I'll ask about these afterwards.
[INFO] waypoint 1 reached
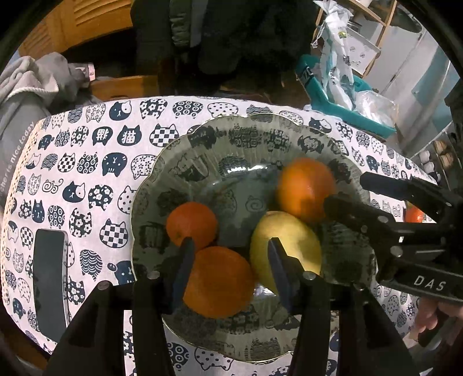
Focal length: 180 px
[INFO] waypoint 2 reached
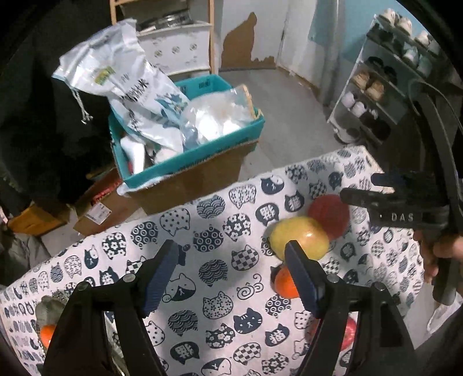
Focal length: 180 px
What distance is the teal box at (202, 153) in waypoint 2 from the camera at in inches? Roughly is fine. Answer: 14 inches
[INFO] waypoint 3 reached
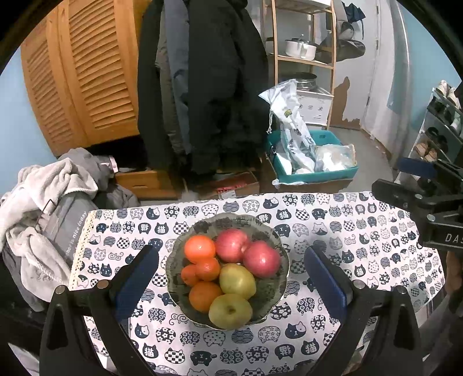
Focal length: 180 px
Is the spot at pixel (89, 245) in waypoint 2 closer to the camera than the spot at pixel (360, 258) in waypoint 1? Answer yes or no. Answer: no
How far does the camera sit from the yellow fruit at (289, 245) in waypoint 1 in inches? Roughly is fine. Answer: 5 inches
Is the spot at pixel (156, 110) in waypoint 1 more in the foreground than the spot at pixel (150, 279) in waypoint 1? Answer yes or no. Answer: no
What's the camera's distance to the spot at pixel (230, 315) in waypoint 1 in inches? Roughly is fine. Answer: 5 inches
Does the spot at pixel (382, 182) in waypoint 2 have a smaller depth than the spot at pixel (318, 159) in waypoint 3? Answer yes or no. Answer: yes
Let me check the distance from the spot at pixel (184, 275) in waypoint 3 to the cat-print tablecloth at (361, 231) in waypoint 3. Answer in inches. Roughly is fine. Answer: 18 inches
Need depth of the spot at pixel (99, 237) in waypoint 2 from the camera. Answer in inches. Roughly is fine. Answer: 8 inches
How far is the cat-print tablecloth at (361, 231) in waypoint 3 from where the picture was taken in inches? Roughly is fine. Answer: 15 inches
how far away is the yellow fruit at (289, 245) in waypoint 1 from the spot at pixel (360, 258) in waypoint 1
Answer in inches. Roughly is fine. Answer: 5 inches
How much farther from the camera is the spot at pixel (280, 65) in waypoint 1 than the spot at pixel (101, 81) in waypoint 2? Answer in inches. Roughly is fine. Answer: 8 inches
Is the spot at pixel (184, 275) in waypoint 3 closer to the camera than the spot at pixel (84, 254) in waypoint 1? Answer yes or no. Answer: no
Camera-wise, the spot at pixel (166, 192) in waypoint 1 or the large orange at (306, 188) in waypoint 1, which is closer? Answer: the large orange at (306, 188) in waypoint 1
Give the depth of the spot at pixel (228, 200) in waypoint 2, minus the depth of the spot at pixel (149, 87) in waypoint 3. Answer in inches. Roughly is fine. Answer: -8 inches
